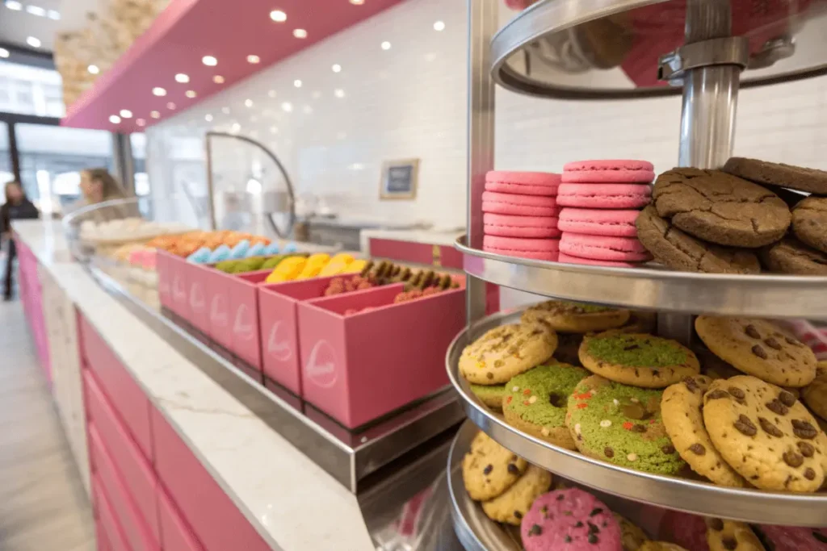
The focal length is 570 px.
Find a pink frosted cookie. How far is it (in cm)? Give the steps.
Location: (609, 172)
Endpoints: (563, 172), (654, 172)
Size in pixels = 654 - 563 = 91 px
Physical size ≈ 6.1 cm
Depth = focal length · physical size / size in pixels = 570 · 6.1 / 91 = 38.2 cm
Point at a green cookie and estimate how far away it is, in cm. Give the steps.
Location: (621, 426)
Endpoints: (573, 393), (684, 468)
Size in pixels = √((684 - 573)² + (468 - 393)²) = 134 px
Physical size ≈ 9.0 cm
Depth = focal length · physical size / size in pixels = 570 · 9.0 / 134 = 38.3 cm
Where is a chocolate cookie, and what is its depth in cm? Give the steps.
Location: (721, 206)
Endpoints: (653, 190), (787, 227)
Size in pixels = √((787 - 653)² + (227 - 190)²) = 139 px
Physical size ≈ 8.3 cm
Depth = focal length · physical size / size in pixels = 570 · 8.3 / 139 = 34.0 cm
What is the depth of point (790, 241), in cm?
33.6
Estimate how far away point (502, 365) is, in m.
0.469
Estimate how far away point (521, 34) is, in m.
0.380
